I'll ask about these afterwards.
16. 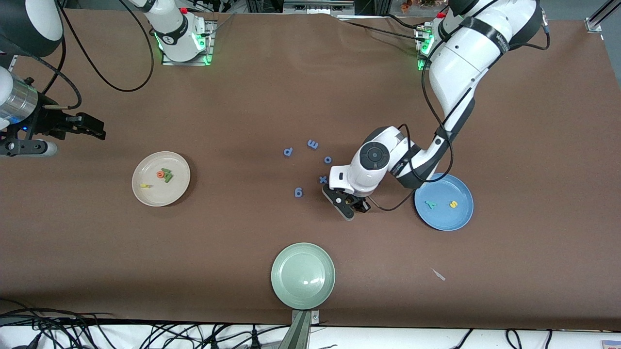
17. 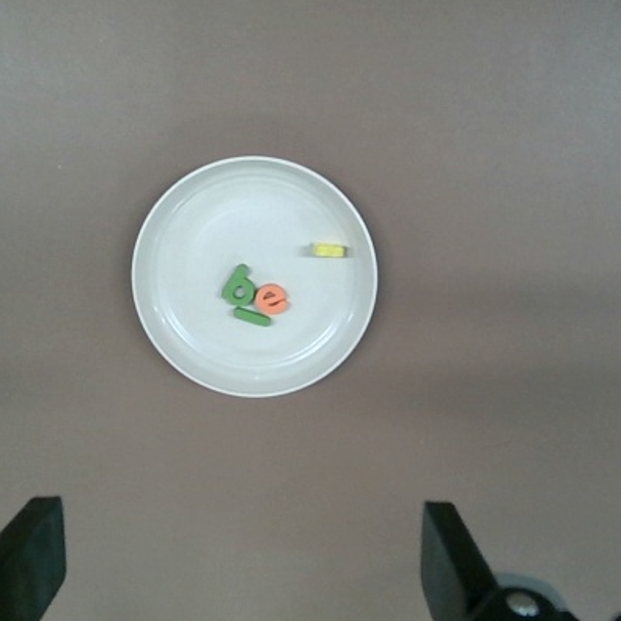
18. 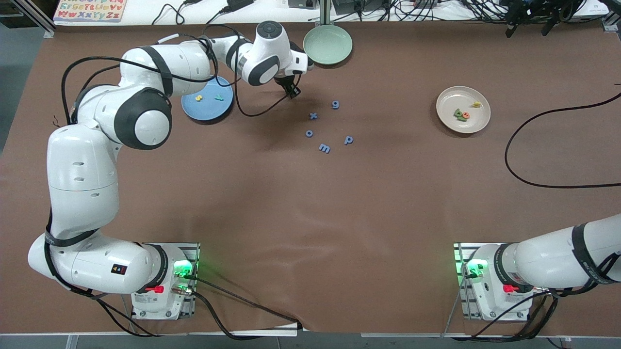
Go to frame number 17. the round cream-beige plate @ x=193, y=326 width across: 199 mm.
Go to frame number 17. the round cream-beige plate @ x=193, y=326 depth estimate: 516 mm.
